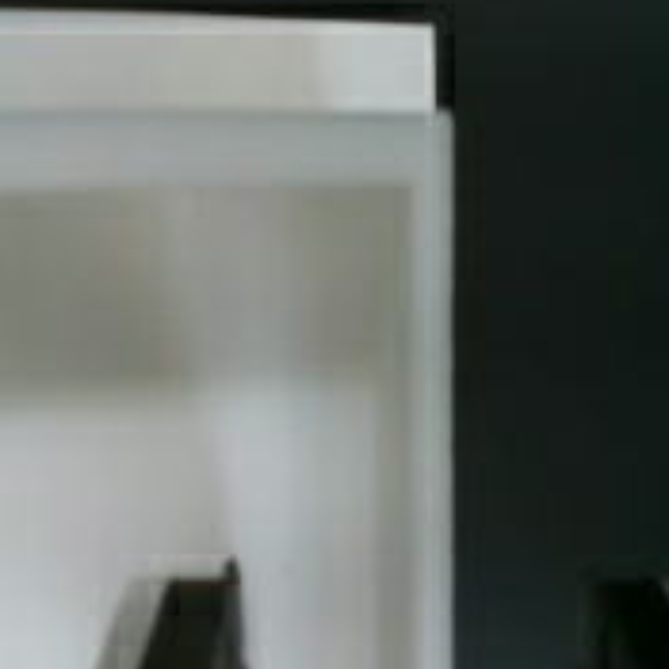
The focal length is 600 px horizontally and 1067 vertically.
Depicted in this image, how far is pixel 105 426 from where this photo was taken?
0.18 m

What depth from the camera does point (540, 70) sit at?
0.18m

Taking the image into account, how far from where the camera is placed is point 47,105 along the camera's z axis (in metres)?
0.14

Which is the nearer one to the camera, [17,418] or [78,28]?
[78,28]

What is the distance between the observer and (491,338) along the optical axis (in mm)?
186

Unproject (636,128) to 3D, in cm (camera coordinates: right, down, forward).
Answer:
(9.6, -3.7, 18.6)

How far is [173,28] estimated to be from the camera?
14.4 centimetres

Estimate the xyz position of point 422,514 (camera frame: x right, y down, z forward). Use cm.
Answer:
(2.7, 3.1, 18.7)

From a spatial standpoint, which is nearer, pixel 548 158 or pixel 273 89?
pixel 273 89

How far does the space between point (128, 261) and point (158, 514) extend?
1.66 inches

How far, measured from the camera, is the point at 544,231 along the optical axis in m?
0.18

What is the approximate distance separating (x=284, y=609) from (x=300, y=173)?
74 mm

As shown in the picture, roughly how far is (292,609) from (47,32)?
0.11m

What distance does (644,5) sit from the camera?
18.4 cm

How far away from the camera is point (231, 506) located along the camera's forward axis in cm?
18.3

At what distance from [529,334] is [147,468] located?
4.64 inches

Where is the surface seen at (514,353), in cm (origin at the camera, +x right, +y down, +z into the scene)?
(5.6, 0.3, 18.7)

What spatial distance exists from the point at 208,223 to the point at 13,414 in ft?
0.20

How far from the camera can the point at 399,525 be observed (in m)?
0.19

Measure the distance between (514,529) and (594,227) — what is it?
60 mm
